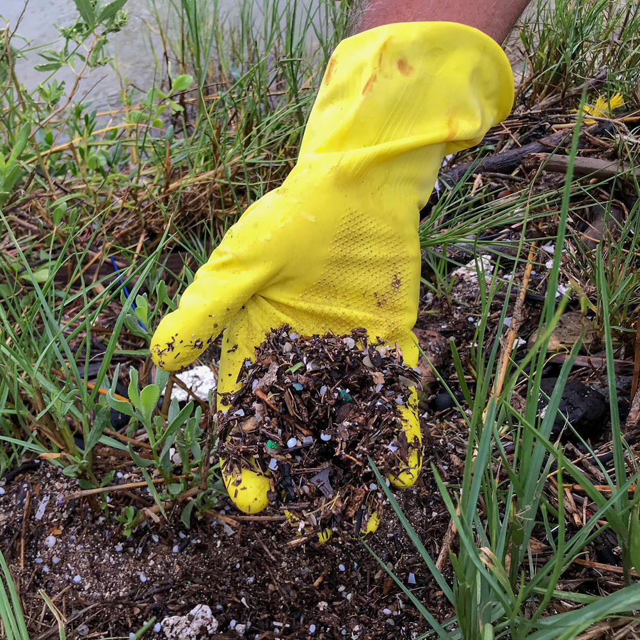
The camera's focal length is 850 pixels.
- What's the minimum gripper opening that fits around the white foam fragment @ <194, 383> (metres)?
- 0.021 m
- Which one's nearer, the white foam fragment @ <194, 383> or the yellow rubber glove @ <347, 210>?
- The yellow rubber glove
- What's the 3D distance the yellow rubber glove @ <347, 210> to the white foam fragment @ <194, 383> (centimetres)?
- 16.0 cm
